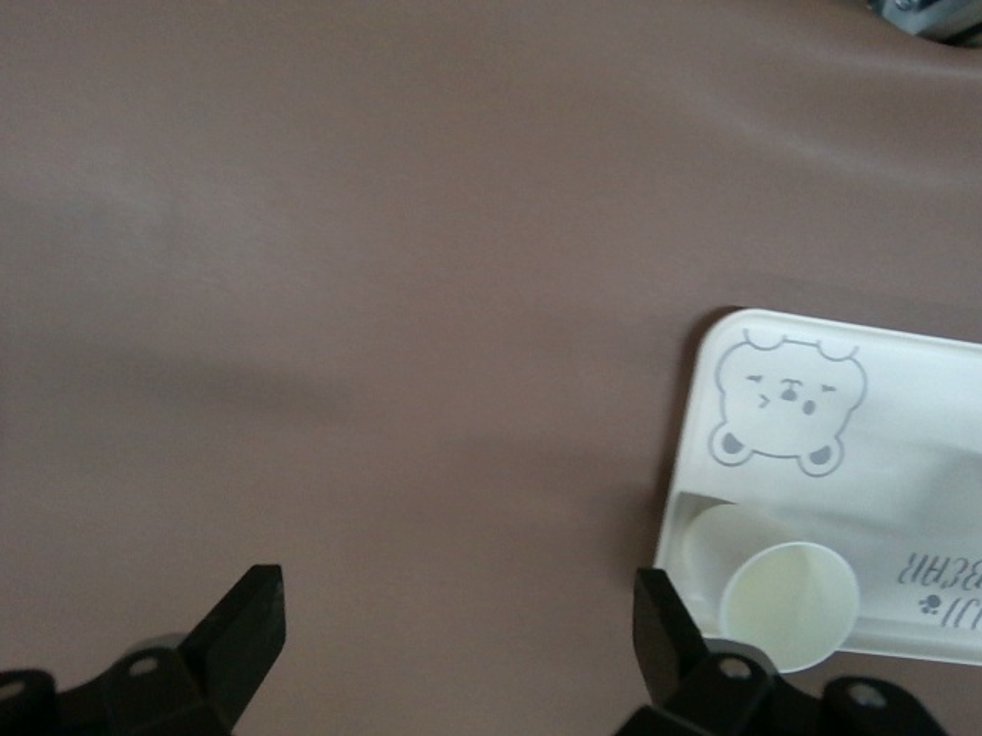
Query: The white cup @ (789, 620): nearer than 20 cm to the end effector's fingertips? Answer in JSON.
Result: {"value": false}
